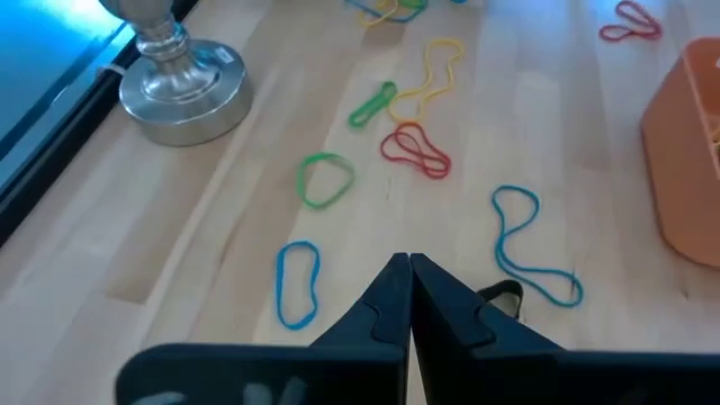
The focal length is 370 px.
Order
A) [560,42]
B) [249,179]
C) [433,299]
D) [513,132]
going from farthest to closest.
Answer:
[560,42], [513,132], [249,179], [433,299]

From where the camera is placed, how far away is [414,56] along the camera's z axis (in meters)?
0.43

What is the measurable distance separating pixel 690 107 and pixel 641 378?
36.3 centimetres

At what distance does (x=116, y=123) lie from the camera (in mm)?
381

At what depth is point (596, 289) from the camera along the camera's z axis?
29.0 centimetres

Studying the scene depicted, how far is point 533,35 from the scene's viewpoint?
1.494ft

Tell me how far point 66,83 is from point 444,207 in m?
0.42

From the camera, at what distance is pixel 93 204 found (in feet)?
1.09

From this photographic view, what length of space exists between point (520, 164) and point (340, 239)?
0.623 feet

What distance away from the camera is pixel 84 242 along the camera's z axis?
1.026 feet

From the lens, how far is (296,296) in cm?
28.9

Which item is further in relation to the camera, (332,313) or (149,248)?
(149,248)

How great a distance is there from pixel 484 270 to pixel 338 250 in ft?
0.40

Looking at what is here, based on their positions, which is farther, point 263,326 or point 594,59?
point 594,59

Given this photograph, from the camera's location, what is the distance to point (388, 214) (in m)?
0.33

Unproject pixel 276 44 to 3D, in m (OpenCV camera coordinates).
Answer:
(-0.107, -0.200, 0.446)

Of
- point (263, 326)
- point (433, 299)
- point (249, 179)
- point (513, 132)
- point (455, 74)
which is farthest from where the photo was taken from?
point (455, 74)

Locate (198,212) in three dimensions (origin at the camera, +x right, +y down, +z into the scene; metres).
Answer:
(-0.149, 0.005, 0.327)

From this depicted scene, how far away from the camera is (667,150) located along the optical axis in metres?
0.32

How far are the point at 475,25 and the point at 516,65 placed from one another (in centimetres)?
8.6

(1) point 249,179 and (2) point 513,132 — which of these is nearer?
(1) point 249,179

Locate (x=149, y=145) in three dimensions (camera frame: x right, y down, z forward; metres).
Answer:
(-0.217, -0.062, 0.367)

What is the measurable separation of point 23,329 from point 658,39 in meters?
0.72
